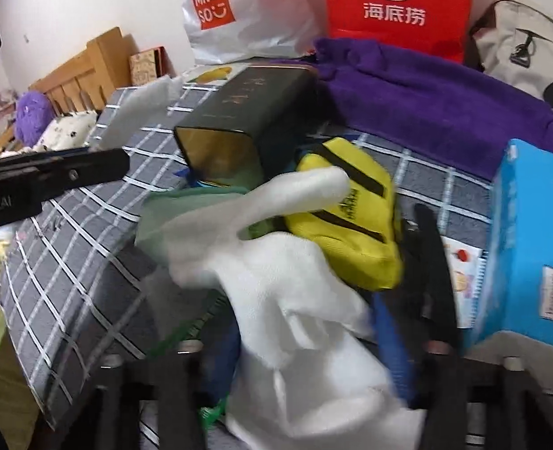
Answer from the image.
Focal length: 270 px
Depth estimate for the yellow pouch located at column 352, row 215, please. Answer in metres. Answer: ~0.156 m
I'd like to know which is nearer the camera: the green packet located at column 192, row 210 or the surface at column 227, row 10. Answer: The green packet located at column 192, row 210
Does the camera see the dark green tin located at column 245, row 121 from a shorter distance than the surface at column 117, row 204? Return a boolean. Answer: True
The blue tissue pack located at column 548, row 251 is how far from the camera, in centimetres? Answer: ~8.3 cm
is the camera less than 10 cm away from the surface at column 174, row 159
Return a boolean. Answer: False
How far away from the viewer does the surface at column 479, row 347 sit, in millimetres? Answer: ~93 mm
